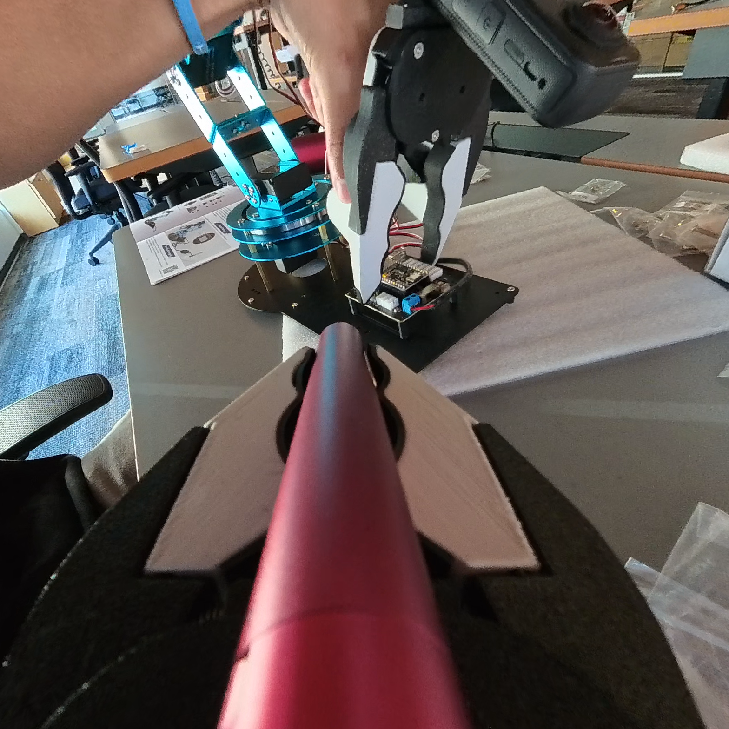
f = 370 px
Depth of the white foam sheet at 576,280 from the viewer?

311 mm.

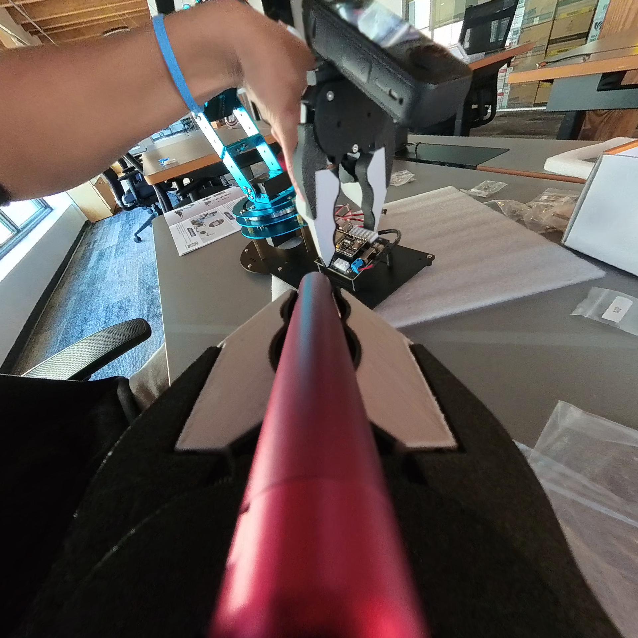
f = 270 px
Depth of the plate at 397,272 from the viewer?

294 mm.

